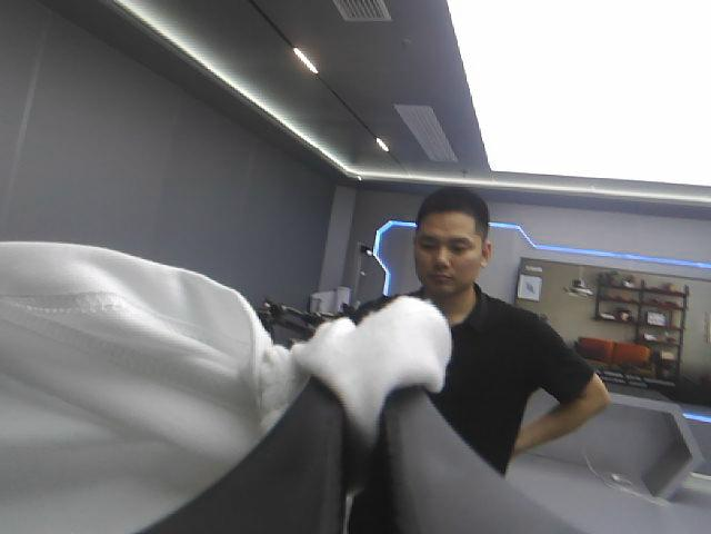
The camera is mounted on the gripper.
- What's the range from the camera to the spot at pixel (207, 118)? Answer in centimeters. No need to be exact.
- roughly 305 centimeters
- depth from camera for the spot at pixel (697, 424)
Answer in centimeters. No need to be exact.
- roughly 315 centimeters
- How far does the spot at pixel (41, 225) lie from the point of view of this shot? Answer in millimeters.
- roughly 2304 millimeters
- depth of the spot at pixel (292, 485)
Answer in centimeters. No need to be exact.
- roughly 7 centimeters
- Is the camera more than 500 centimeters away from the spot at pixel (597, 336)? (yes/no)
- no
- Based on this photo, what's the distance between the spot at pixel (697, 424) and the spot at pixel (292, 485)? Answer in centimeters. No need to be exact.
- roughly 378 centimeters
